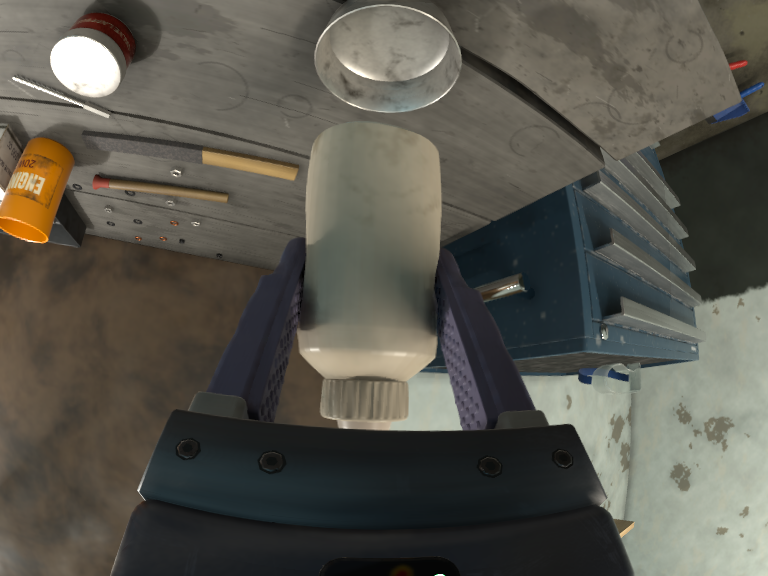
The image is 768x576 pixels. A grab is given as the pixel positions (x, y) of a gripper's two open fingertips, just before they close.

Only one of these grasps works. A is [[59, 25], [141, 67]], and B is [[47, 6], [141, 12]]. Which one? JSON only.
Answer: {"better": "A", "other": "slips"}

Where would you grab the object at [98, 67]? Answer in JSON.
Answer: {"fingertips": [[58, 20], [139, 74]]}

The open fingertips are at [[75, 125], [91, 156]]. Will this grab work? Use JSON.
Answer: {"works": false, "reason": "slips"}

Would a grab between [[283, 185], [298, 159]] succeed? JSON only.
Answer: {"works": false, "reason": "off_balance"}

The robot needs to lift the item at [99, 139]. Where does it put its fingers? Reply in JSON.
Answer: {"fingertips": [[186, 134], [186, 164]]}

